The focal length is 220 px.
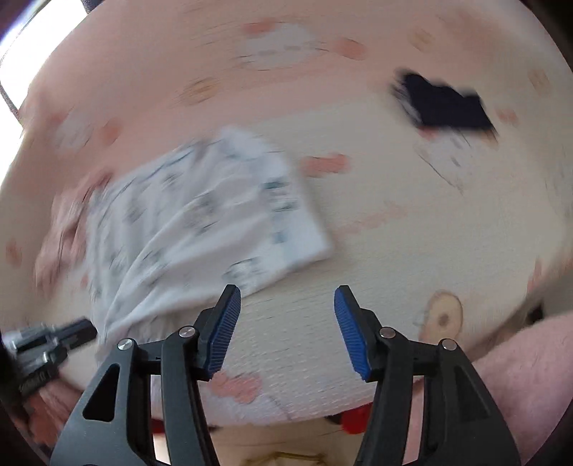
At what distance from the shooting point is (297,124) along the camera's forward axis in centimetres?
32.5

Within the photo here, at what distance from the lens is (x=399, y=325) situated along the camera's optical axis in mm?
188

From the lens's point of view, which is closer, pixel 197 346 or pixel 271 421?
pixel 197 346

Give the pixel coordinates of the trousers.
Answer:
[201, 222]

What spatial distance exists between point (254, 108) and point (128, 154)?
28.1 centimetres

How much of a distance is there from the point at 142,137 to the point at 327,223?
41.6 centimetres

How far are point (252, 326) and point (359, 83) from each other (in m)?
0.467

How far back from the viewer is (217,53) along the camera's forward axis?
0.364 m

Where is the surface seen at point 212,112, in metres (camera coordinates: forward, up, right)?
(0.360, 0.243, -0.141)

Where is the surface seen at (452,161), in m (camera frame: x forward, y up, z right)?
(0.255, 0.119, 0.259)

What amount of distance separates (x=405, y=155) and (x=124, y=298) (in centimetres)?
41.3

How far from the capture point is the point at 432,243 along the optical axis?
0.215m

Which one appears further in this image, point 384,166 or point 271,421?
point 384,166

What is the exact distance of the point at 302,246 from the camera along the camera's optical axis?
22.5 centimetres

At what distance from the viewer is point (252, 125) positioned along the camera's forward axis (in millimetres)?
337

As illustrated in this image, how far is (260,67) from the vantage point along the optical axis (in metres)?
0.366

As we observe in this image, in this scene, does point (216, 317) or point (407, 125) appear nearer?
point (216, 317)

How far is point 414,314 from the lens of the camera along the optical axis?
18.9cm
